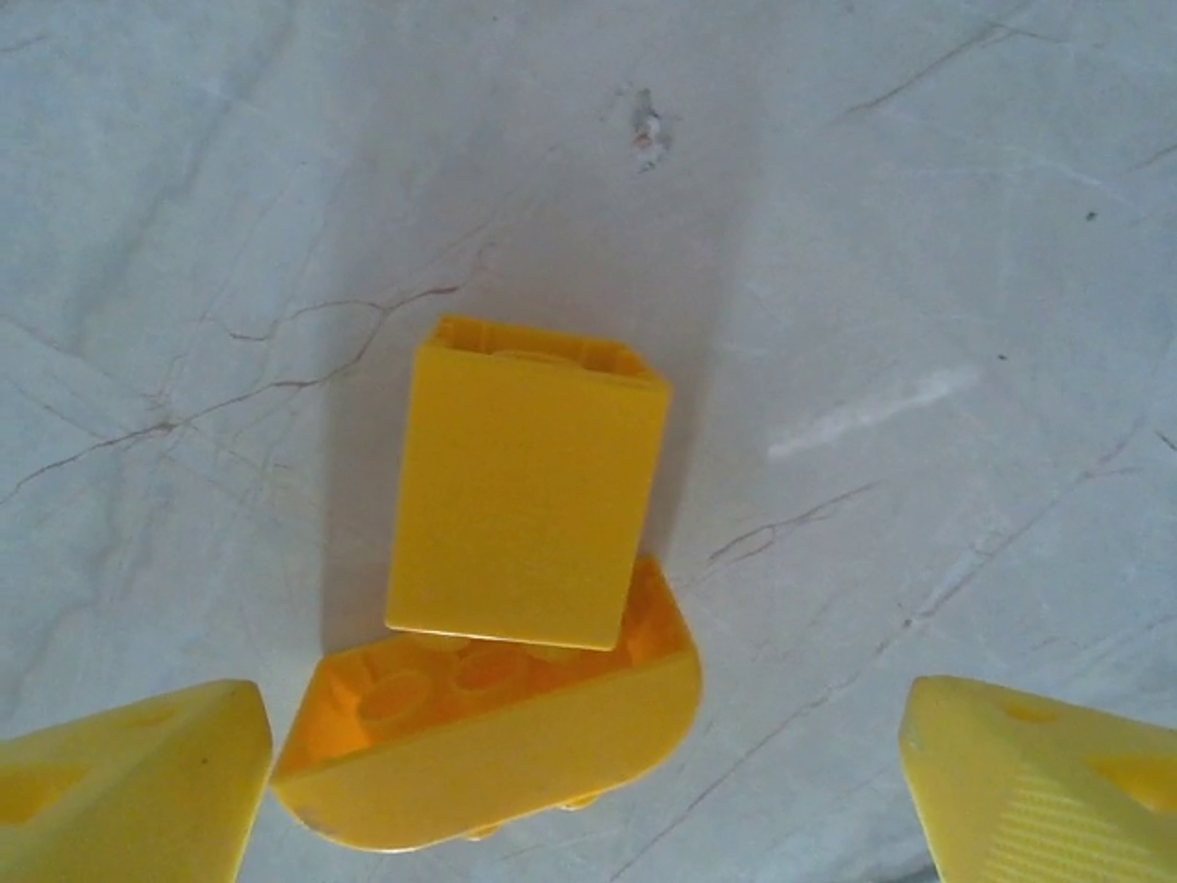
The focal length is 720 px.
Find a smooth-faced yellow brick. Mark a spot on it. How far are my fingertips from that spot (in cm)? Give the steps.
Where the fingertips would meet: pixel (584, 717), depth ≈ 9.3 cm
Smooth-faced yellow brick: pixel (528, 482), depth ≈ 9.1 cm
Forward = object depth - fingertip depth = 9.1 - 9.3 = -0.2 cm
Right of the fingertips ≈ -0.7 cm
Down from the fingertips ≈ -3.0 cm
Straight-line distance = sqrt(forward^2 + right^2 + down^2) = sqrt((-0.2)^2 + (-0.7)^2 + (-3.0)^2) = 3.1 cm
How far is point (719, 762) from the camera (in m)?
0.15
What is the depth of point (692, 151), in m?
0.11
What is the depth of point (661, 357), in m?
0.12
